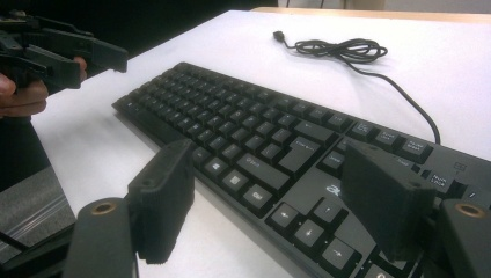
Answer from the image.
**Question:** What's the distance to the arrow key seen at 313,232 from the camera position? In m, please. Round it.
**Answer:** about 0.15m

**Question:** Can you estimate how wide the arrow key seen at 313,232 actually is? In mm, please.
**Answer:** about 15mm

